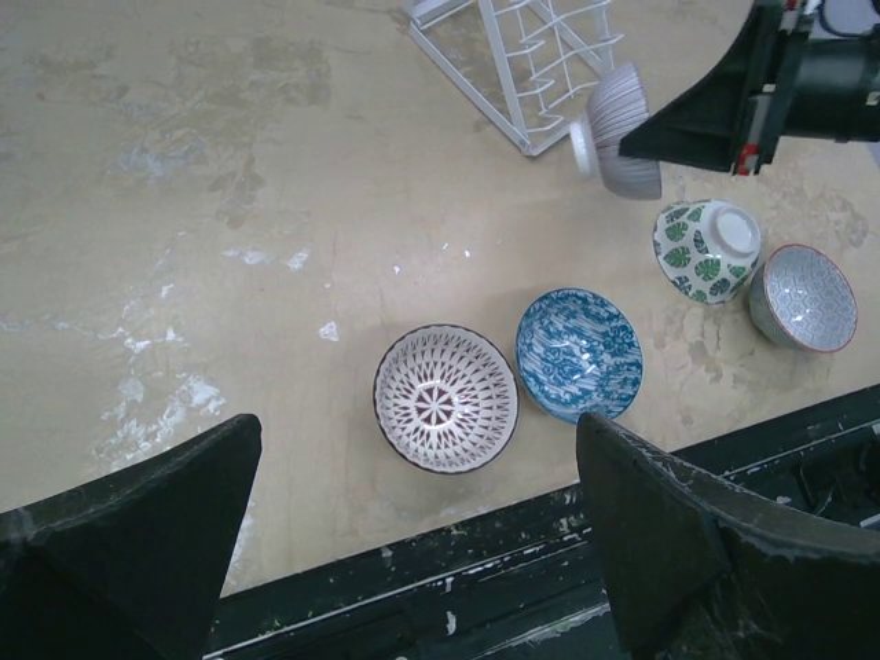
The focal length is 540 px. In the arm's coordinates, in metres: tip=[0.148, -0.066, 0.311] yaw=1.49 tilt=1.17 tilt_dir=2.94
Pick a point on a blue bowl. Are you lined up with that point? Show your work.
Blue bowl: pixel (579, 351)
Spot straight below the gripper: (334, 481)
Error right in the picture ≈ 0.217 m
Error up in the picture ≈ 0.119 m
Picture right, in the arm's axes = (cos(yaw), sin(yaw)) = (cos(1.49), sin(1.49)) = (0.081, 0.997)
Picture up, in the arm's axes = (-sin(yaw), cos(yaw)) = (-0.997, 0.081)
Move = error right * picture right + error up * picture up = 0.217 * (0.081, 0.997) + 0.119 * (-0.997, 0.081) = (-0.101, 0.226) m
New position = tip + move = (0.148, -0.066) + (-0.101, 0.226) = (0.047, 0.160) m
Distance to move = sqrt((-0.101)^2 + 0.226^2) = 0.248 m
Lined up (within 0.02 m)? 0.248 >= 0.02, so no
